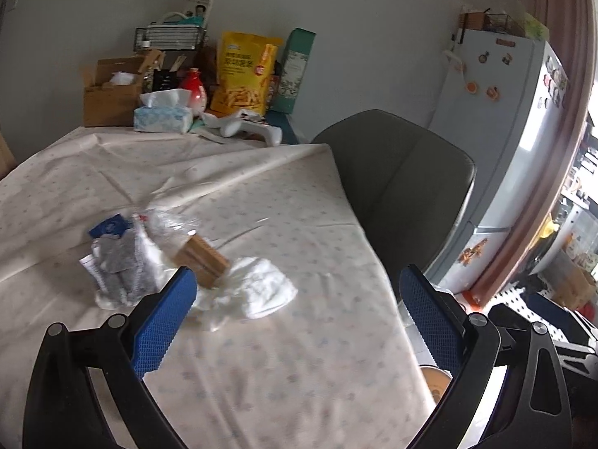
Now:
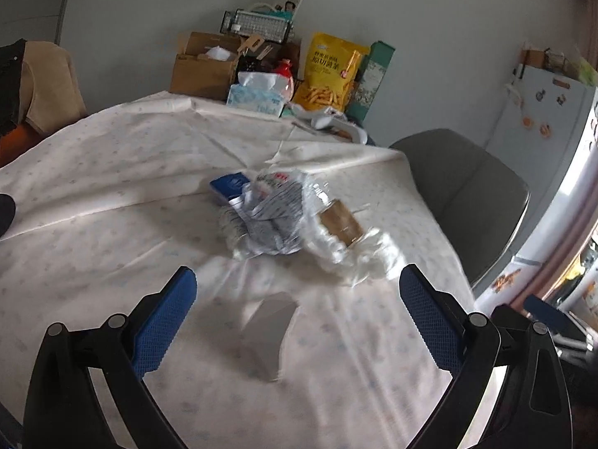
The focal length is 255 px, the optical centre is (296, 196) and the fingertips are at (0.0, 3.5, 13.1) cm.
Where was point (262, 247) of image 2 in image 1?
[112, 302]
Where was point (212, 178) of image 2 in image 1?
[91, 227]
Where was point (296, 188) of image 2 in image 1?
[130, 239]
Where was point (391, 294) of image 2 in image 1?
[270, 331]
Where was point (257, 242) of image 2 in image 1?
[108, 296]
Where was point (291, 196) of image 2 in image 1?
[127, 248]
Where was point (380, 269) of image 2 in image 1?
[239, 310]
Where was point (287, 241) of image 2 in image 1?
[131, 294]
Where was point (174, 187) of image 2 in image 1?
[62, 243]
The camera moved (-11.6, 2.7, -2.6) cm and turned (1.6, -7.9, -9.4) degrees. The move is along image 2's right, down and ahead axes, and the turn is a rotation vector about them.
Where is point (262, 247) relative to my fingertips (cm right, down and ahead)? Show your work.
In image 1: (112, 302)
Lens distortion: too large to triangulate
Depth ≈ 20.7 cm
Right of the camera = (x - centre x) * depth / focal length = (262 - 296) * 20.7 / 255 = -2.8 cm
Down from the camera = (y - centre y) * depth / focal length = (247 - 196) * 20.7 / 255 = 4.1 cm
Offset = (right, down, depth) - fingertips = (-2.8, 4.1, 20.7) - (0.0, 3.5, 13.1) = (-2.8, 0.6, 7.6) cm
Between the fingers? no
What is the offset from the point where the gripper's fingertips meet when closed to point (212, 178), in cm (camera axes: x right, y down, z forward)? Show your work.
In image 1: (91, 227)
Lens distortion: too large to triangulate
Depth ≈ 29.7 cm
Right of the camera ≈ -10.2 cm
Down from the camera ≈ -2.2 cm
Offset = (right, down, depth) - fingertips = (-10.2, -2.2, 29.7) - (0.0, 3.5, 13.1) = (-10.2, -5.7, 16.6) cm
Between the fingers? no
